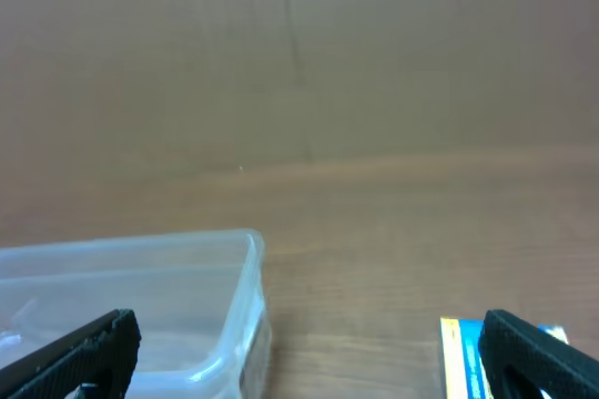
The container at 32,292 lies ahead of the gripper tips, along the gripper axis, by 203 millimeters.
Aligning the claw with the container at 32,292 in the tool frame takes 265 millimeters to the left and 156 millimeters down.
